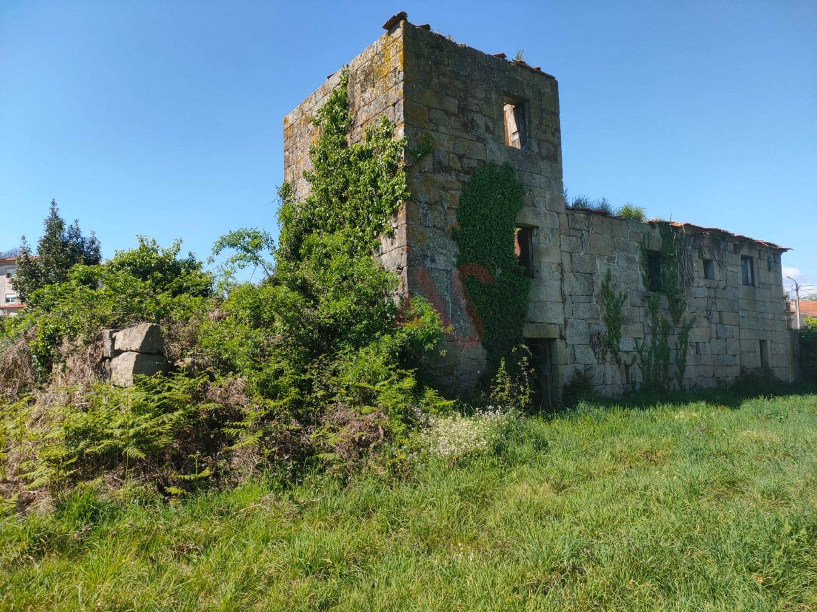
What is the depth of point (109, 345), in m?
7.164
